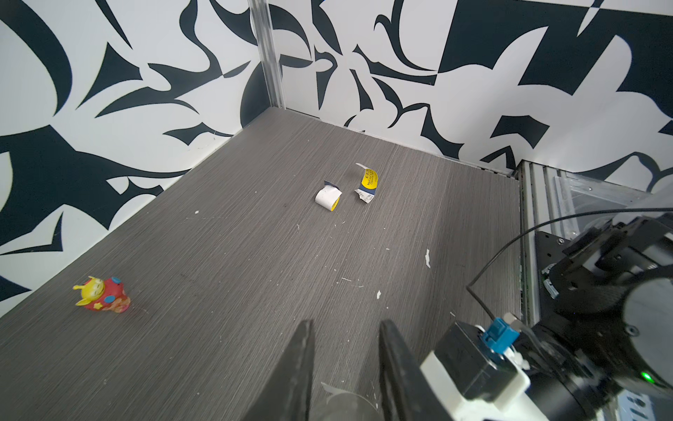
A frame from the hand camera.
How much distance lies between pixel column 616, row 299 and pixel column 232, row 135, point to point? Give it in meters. 0.75 meters
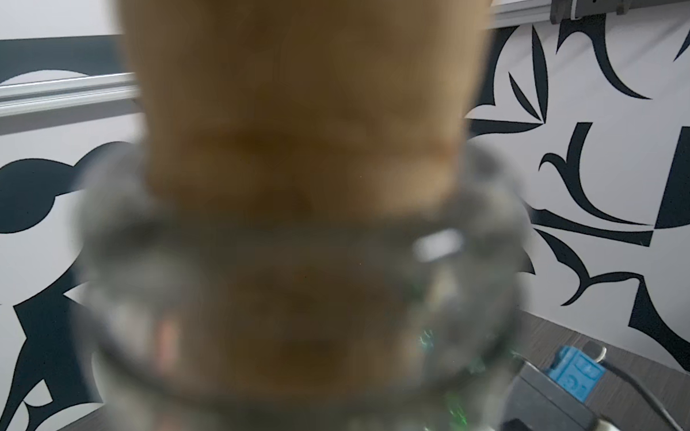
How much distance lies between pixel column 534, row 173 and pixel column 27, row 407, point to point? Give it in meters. 0.84 meters
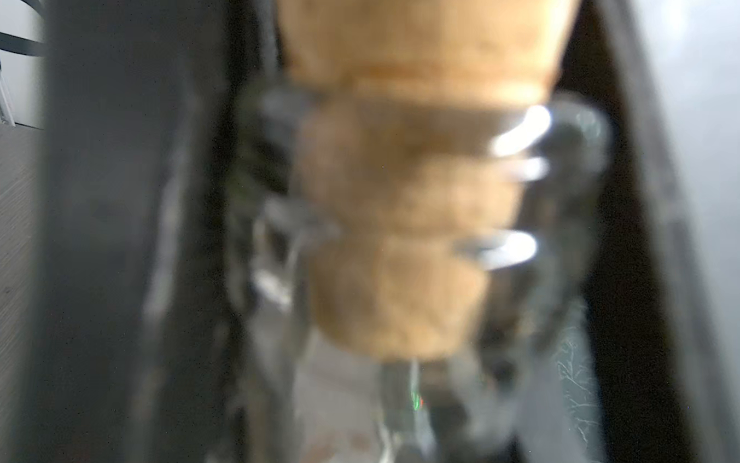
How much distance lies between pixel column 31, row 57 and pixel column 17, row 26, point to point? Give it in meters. 0.04 meters
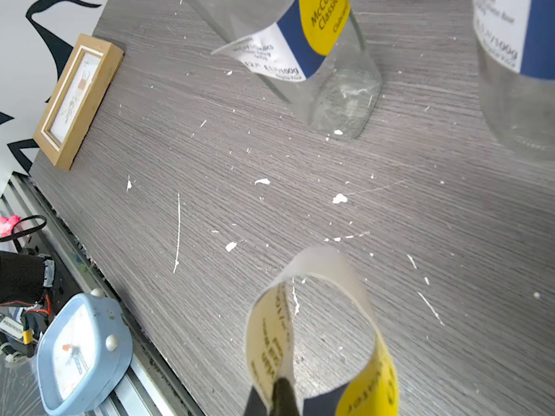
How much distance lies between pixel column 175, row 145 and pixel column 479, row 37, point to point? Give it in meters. 0.31 meters
